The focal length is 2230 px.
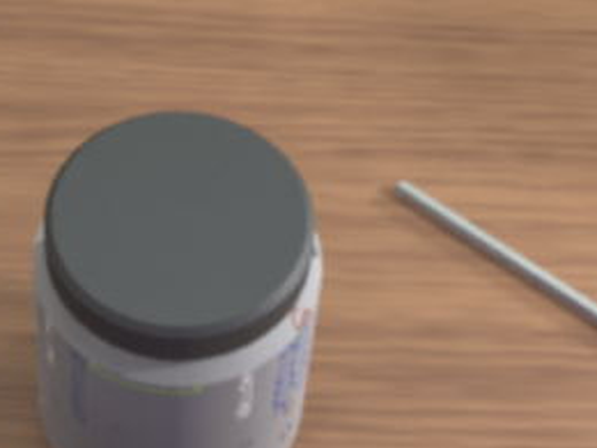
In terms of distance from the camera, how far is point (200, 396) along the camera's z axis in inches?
21.54

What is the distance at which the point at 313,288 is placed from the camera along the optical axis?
0.559 m

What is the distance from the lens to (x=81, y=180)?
1.801ft

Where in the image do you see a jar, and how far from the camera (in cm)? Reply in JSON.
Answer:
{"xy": [175, 311], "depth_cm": 53.0}

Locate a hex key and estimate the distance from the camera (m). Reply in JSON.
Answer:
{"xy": [547, 281], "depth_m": 0.652}

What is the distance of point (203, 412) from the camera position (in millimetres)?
554

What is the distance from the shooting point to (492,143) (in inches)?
26.90

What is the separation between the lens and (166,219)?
54.4cm

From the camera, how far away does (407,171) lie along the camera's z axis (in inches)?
26.58

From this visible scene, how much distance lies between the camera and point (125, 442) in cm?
56.9
